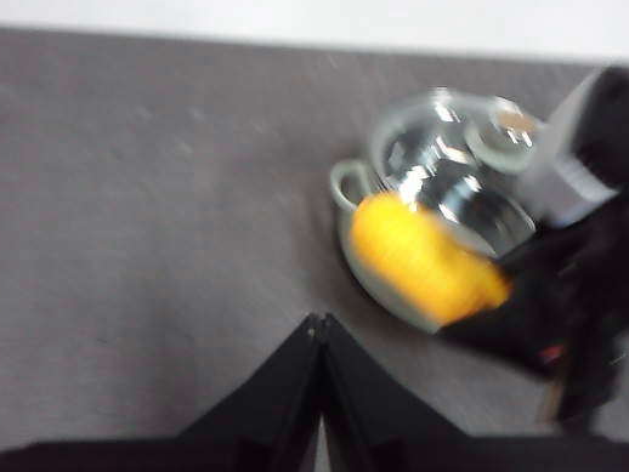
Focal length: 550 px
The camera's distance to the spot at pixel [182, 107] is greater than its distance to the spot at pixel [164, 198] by 10.8 cm.
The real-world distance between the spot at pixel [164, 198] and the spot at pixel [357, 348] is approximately 52.4 cm.
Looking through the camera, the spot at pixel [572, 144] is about 24.3 cm away.
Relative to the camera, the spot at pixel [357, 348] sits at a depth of 10.8 cm.
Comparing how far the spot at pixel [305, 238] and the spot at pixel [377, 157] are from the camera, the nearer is the spot at pixel [377, 157].
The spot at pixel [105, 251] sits 53.9 cm from the camera.
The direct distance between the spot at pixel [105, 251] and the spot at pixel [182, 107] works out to 24.9 cm.
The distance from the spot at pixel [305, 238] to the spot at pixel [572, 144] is 37.7 cm.
